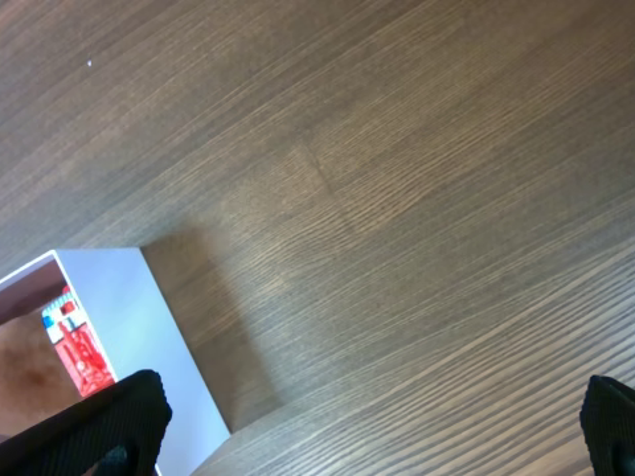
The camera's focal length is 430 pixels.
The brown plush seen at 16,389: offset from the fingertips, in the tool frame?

270mm left, 167mm down, 170mm forward

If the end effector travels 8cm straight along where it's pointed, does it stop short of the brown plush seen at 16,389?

Yes

